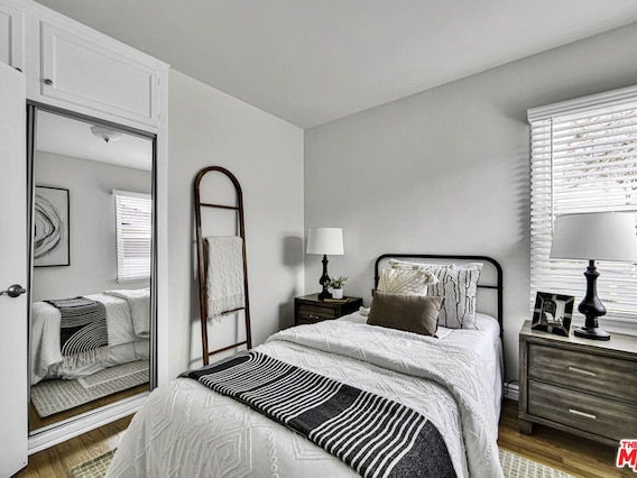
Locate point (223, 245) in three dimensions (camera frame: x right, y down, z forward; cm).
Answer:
(-84, 5, 288)

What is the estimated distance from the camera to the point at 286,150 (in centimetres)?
371

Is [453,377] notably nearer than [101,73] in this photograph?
Yes

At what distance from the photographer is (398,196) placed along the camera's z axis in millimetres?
3166

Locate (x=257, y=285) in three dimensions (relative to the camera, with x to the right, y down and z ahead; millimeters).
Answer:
(-625, 473, 3335)

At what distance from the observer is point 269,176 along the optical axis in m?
3.49

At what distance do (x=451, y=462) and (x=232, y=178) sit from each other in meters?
2.66

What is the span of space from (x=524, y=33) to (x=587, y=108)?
25.4 inches

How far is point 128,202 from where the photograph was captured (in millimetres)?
2332

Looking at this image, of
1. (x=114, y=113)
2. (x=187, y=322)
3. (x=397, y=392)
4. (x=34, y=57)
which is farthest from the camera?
(x=187, y=322)

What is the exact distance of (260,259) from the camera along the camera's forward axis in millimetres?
3382

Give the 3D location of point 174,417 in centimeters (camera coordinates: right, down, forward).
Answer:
(-56, 70, 127)

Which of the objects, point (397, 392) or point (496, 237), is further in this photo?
point (496, 237)

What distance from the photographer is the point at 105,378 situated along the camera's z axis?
88.7 inches

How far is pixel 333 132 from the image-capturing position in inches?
144

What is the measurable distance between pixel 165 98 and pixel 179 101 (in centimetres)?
13

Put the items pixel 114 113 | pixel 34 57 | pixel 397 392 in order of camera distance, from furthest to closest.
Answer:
1. pixel 114 113
2. pixel 34 57
3. pixel 397 392

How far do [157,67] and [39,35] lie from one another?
73 centimetres

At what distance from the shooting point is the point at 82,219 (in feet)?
6.90

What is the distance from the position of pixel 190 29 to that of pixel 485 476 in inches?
111

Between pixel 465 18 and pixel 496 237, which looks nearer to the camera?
pixel 465 18

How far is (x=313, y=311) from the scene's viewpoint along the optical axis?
323 cm

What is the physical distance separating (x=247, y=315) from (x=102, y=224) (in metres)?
1.43
